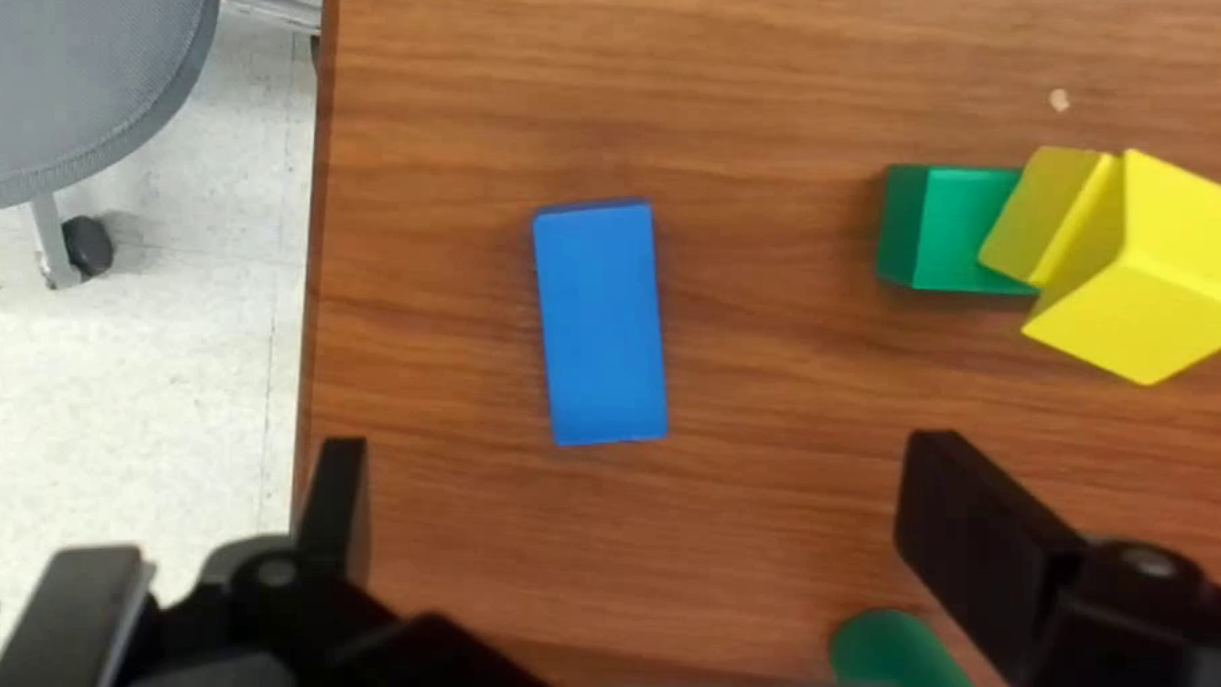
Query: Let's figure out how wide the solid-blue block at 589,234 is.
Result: ~2.9 cm
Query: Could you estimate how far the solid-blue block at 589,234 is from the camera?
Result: ~24.5 cm
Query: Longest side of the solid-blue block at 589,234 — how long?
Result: ~6.1 cm
